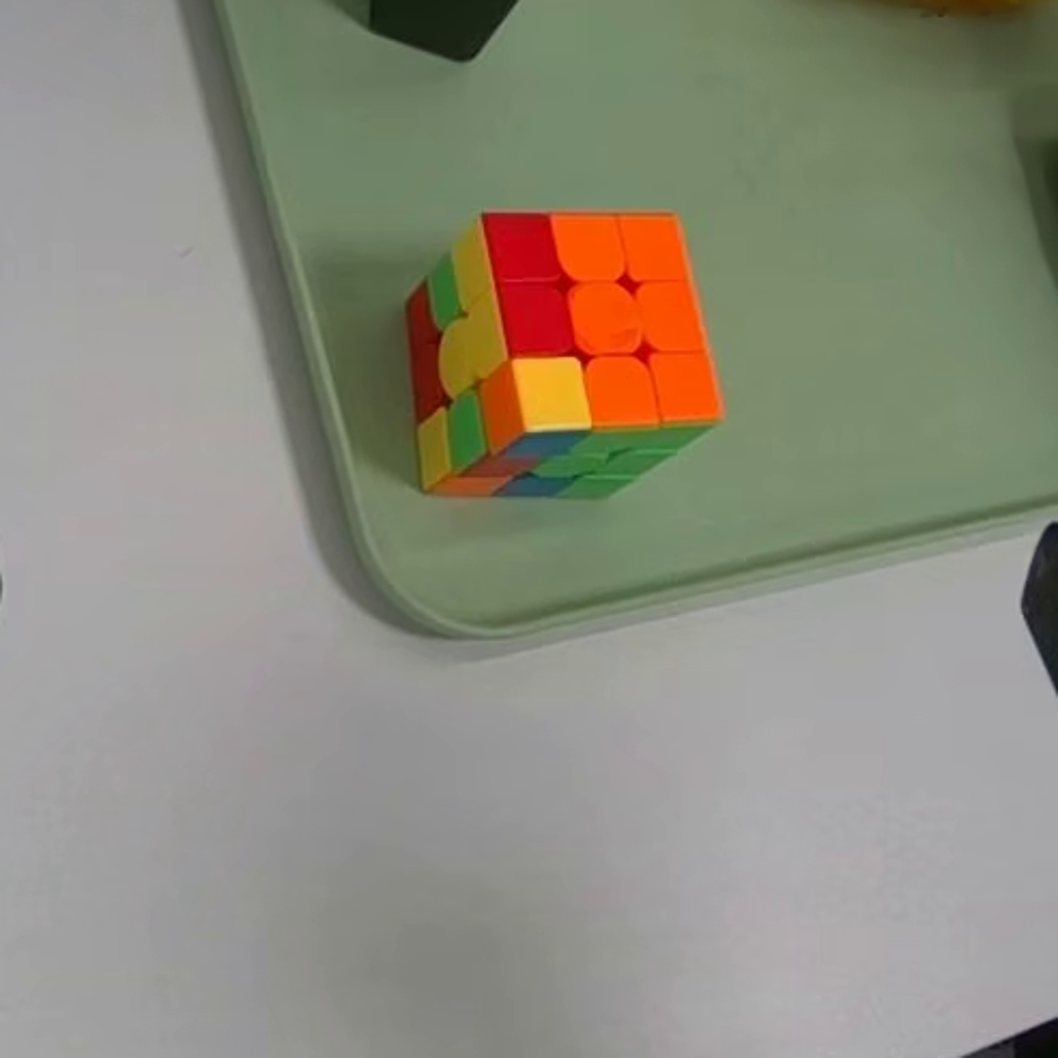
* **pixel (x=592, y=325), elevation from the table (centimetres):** 5.7
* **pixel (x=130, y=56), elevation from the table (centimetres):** 0.0
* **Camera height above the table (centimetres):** 32.6
